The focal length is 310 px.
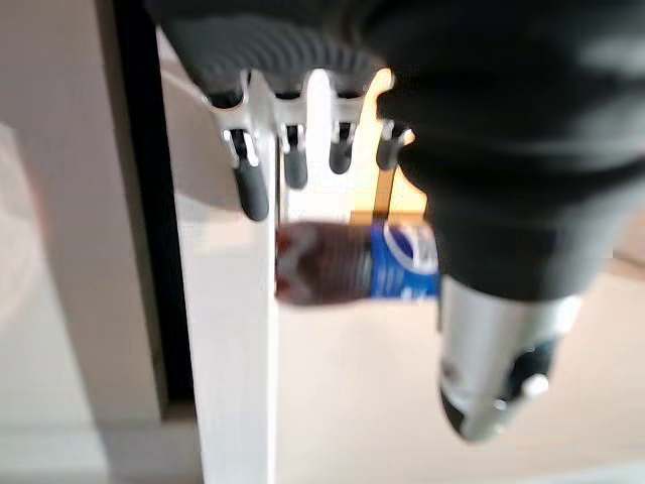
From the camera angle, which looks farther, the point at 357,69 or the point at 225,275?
the point at 225,275

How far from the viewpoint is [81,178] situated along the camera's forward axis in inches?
6.34

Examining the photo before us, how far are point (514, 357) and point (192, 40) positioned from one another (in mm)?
101

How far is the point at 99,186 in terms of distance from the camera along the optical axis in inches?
6.45

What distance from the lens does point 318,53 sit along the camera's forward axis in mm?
70

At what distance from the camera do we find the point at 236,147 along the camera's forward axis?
0.12 meters

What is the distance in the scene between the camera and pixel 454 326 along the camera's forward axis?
75mm

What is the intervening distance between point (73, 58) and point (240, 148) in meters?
0.10

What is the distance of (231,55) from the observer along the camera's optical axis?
2.99 inches

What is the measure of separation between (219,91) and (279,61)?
0.03 m

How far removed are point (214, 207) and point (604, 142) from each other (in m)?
0.14

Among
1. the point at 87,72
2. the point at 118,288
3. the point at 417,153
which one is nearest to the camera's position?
the point at 417,153

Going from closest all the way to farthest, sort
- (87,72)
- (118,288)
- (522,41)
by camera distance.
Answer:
(522,41)
(87,72)
(118,288)

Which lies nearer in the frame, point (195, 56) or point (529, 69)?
point (529, 69)

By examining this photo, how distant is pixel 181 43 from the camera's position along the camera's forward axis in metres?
0.07

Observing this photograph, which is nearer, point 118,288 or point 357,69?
point 357,69

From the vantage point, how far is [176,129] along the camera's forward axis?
135 millimetres

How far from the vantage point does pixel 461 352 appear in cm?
7.6

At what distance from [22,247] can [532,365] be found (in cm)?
23.7

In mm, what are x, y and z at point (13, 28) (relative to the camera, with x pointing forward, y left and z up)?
(130, 134, 98)

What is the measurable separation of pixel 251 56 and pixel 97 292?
7.11 inches

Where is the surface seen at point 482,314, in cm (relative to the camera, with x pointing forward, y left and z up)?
(6.7, -3.3, -1.1)

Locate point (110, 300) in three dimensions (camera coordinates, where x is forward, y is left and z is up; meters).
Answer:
(0.194, 0.134, -0.025)
